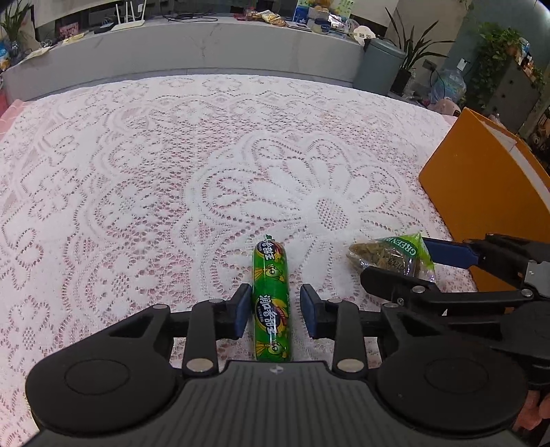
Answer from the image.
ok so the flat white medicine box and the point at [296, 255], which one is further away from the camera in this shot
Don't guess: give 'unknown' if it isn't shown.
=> unknown
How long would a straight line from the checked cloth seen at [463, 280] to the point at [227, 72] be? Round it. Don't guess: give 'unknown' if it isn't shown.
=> unknown
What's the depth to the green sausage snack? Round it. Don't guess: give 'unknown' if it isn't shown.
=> approximately 14 cm
